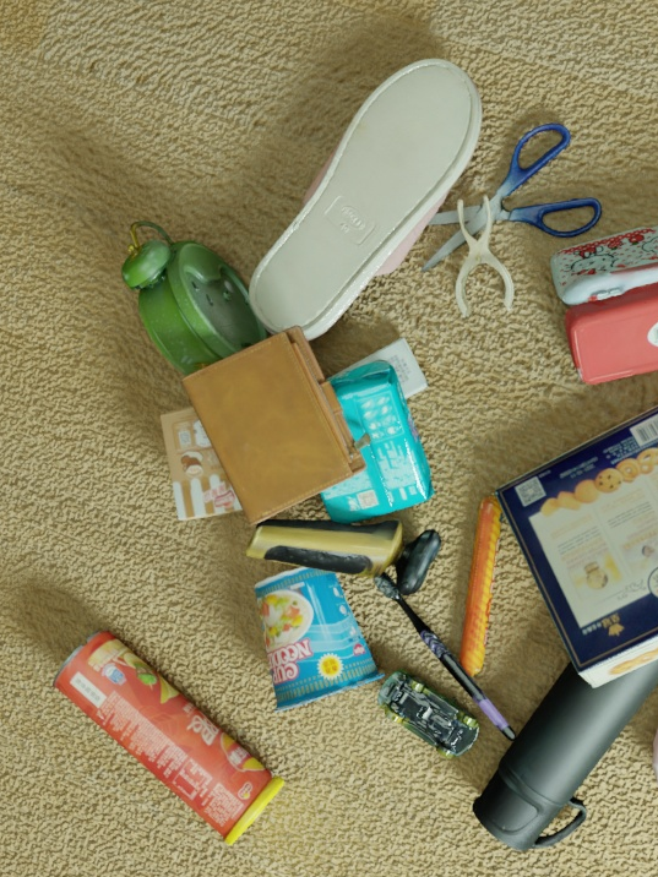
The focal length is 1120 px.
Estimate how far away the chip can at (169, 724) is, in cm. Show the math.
Edges: (71, 653), (259, 814)
Real size parallel to the image plane ≈ 22.0 cm
Size in the image = sqrt((259 - 71)^2 + (814 - 653)^2) = 248 px
Depth = focal length * real size / size in the image = 1120 * 22.0 / 248 = 99.4 cm
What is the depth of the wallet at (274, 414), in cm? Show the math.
Edges: (239, 352), (311, 497)
Real size parallel to the image plane ≈ 12.9 cm
Size in the image = sqrt((311 - 239)^2 + (497 - 352)^2) = 162 px
Depth = focal length * real size / size in the image = 1120 * 12.9 / 162 = 89.2 cm
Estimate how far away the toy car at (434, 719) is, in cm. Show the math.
Edges: (382, 682), (472, 746)
Real size parallel to the image plane ≈ 9.5 cm
Size in the image = sqrt((472 - 382)^2 + (746 - 682)^2) = 110 px
Depth = focal length * real size / size in the image = 1120 * 9.5 / 110 = 96.7 cm
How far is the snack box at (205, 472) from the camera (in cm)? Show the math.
Edges: (189, 408), (210, 517)
Real size parallel to the image plane ≈ 9.5 cm
Size in the image = sqrt((210 - 189)^2 + (517 - 408)^2) = 111 px
Depth = focal length * real size / size in the image = 1120 * 9.5 / 111 = 95.9 cm
